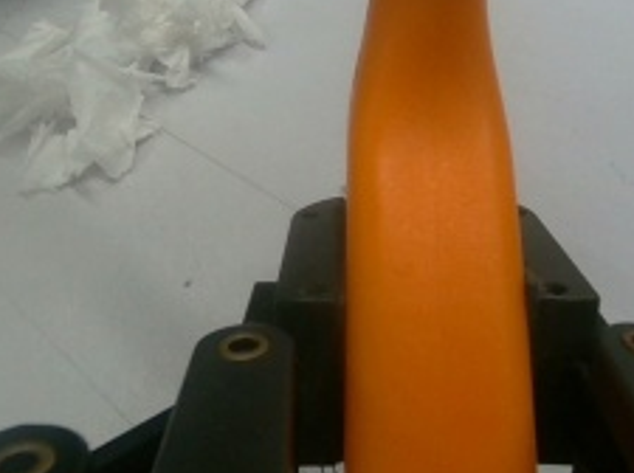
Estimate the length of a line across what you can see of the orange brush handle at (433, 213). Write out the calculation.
True size ≈ 2.2 cm
Edges: (350, 213), (517, 213)
Apparent size = 517 − 350 = 167 px
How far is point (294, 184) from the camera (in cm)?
24.5
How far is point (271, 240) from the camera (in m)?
0.229
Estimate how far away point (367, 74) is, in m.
0.092
